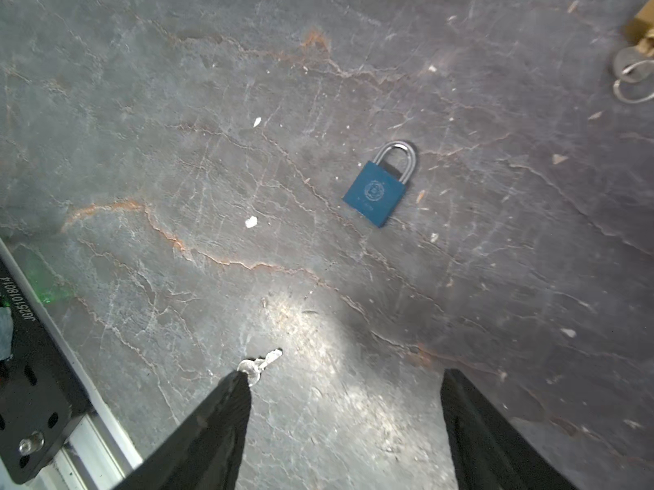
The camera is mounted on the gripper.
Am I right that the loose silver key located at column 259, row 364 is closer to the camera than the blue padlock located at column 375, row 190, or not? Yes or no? No
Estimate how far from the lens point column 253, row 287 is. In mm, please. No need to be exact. 169mm
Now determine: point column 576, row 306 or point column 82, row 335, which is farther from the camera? Point column 82, row 335
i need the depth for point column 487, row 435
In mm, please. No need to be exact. 64mm
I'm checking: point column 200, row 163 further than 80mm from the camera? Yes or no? Yes
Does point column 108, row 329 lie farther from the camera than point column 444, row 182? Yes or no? Yes
